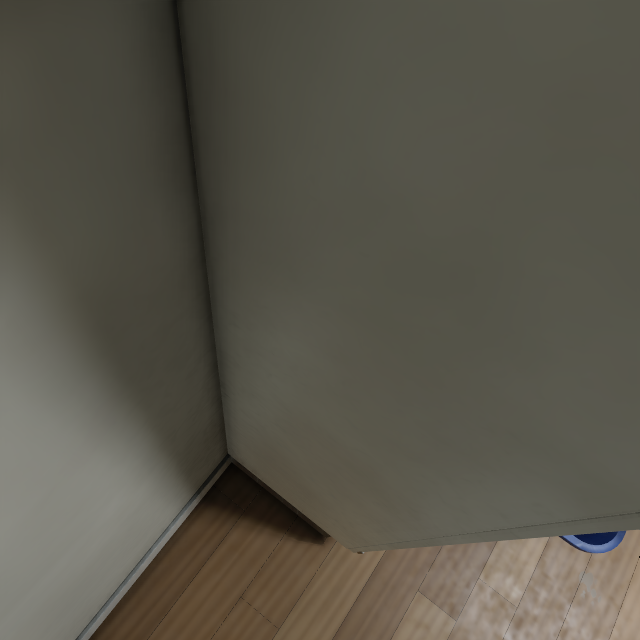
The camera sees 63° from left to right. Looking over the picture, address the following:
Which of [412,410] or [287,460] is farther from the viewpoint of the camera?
[287,460]

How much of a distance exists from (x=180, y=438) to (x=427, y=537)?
0.419 metres

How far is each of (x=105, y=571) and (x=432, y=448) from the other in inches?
31.89

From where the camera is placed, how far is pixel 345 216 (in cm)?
31.7

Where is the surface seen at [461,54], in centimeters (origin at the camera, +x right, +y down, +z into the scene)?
(5.4, -10.2, 19.8)

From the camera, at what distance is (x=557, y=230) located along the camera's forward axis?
23.0cm

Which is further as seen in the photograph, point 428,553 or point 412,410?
point 428,553

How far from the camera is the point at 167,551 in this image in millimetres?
1365

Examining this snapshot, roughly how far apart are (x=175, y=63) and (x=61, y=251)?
131 millimetres

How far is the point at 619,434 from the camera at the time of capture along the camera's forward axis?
309 mm

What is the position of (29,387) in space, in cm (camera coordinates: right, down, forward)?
(-21.3, 4.9, 38.0)

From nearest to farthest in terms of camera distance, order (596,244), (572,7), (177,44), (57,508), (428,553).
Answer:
(572,7)
(596,244)
(177,44)
(57,508)
(428,553)

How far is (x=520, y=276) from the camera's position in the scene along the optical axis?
0.264m

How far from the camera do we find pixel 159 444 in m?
0.771

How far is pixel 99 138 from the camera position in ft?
0.938

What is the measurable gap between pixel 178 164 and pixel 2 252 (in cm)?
13.5

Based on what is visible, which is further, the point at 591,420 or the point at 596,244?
the point at 591,420

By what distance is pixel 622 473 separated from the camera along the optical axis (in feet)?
1.104

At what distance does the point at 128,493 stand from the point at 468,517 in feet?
1.667

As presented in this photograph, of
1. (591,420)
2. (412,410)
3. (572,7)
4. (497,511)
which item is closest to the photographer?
(572,7)

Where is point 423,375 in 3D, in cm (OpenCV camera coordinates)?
(8.1, 4.3, 40.4)

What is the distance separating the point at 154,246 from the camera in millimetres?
407

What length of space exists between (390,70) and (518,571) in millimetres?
1580
